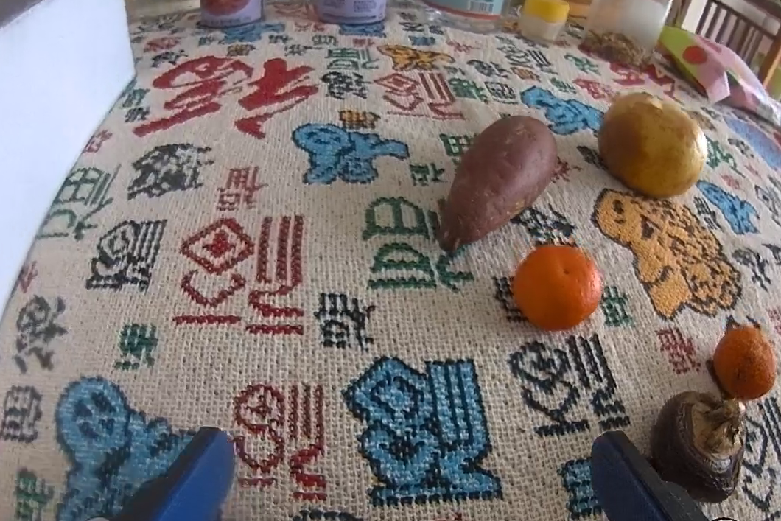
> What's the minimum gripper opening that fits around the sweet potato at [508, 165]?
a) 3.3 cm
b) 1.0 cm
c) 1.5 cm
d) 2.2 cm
a
